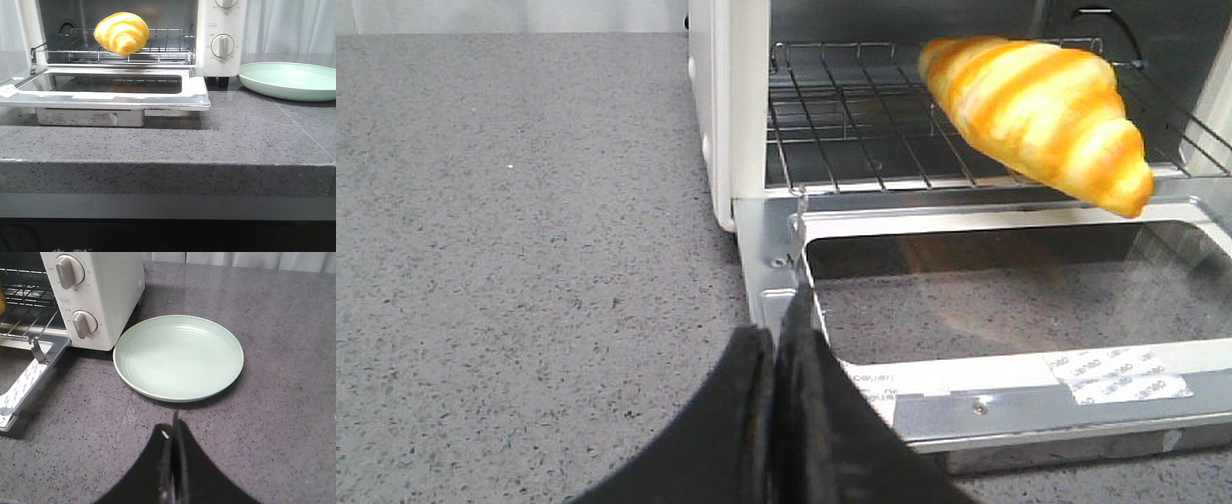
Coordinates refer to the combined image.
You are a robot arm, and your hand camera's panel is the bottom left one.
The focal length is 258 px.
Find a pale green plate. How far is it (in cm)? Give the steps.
Position in the image: (178, 360)
Opposite edges: (113, 358), (244, 358)
Span in pixels = 244 - 113 = 131 px
True span ≈ 19.1 cm
Distance = focal length × true span / span in pixels = 258 × 19.1 / 131 = 37.6 cm
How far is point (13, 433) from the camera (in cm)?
32.3
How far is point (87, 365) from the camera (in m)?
0.410
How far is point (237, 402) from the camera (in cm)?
35.6
